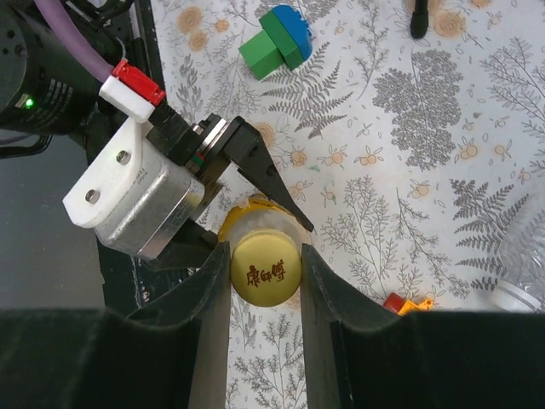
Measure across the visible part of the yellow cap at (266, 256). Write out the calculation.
True size ≈ 3.0 cm
Endpoints: (266, 229), (266, 306)
Apparent size = 306 − 229 = 77 px
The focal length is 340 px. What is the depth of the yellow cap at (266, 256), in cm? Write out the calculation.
Depth = focal length × true size ÷ apparent size = 340 × 3.0 ÷ 77 = 13.2 cm
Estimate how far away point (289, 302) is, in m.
0.363
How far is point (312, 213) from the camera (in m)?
0.370
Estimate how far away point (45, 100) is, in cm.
15.6
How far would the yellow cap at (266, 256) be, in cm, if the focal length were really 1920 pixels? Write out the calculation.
Depth = focal length × true size ÷ apparent size = 1920 × 3.0 ÷ 77 = 74.8 cm
